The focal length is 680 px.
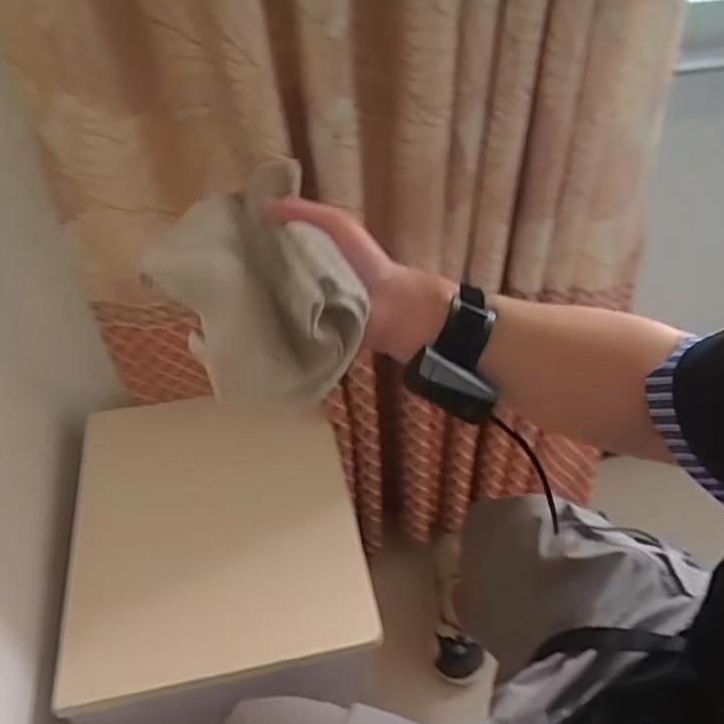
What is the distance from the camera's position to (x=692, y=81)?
0.978 m

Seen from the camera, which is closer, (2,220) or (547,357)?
(547,357)

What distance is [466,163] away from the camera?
3.021 feet

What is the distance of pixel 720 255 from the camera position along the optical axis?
3.553 feet

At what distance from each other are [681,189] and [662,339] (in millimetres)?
620

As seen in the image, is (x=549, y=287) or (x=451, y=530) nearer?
(x=549, y=287)

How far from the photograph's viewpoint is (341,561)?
3.135 feet

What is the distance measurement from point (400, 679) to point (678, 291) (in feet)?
2.736

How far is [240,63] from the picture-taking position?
2.407 feet

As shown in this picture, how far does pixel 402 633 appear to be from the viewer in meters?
1.268

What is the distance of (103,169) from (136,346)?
0.975 ft

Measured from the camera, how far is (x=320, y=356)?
0.497 metres

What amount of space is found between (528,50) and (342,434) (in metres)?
0.628

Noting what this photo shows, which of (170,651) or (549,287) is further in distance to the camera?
(549,287)

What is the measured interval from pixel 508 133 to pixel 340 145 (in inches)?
8.76

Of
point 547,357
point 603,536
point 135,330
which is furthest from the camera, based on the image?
point 135,330

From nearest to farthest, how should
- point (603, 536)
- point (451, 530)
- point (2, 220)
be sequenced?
point (603, 536), point (2, 220), point (451, 530)

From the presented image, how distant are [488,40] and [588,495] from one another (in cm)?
89.4

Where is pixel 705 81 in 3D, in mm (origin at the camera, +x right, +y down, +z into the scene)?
(498, -407, 980)

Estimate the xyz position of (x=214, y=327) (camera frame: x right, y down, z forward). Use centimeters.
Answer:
(-10.8, -2.5, 49.5)

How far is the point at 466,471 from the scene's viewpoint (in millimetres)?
1324

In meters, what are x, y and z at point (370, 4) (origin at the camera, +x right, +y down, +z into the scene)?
(0.010, -0.426, 0.806)

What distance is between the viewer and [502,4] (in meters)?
0.793
